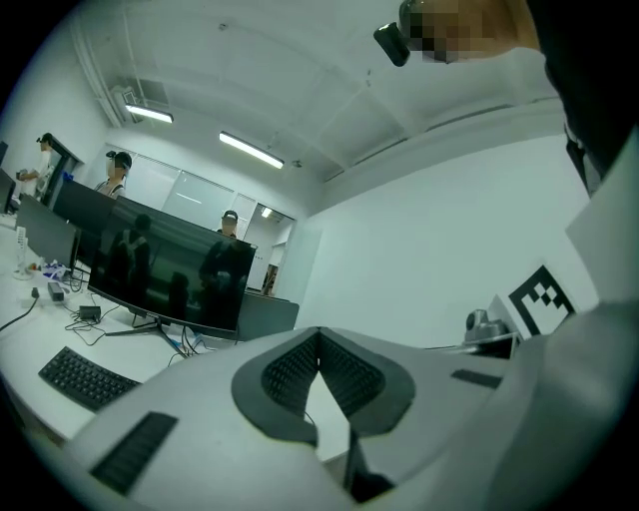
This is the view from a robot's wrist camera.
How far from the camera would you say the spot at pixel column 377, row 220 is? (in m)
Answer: The camera is 1.64 m from the spot at pixel column 377, row 220.
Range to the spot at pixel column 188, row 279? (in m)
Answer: 0.43 m or so.
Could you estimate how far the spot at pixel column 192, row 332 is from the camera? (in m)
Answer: Maybe 0.46 m.
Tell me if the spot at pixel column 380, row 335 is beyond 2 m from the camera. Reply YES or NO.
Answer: NO
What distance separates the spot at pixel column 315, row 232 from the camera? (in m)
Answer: Roughly 2.77 m from the viewpoint.
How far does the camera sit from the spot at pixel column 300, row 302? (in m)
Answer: About 2.49 m.
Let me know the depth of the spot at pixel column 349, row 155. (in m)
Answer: It's 2.56 m away.
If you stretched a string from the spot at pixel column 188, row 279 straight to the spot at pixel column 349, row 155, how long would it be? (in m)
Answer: Just about 3.11 m.
